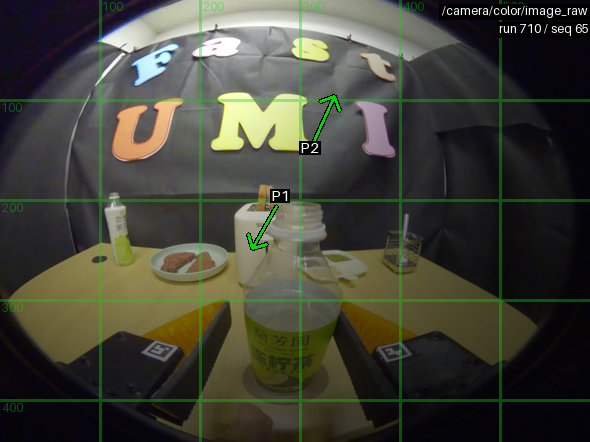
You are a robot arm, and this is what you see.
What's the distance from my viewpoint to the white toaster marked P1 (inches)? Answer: 13.0
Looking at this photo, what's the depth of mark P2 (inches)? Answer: 24.8
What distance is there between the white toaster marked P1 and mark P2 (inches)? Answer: 28.9
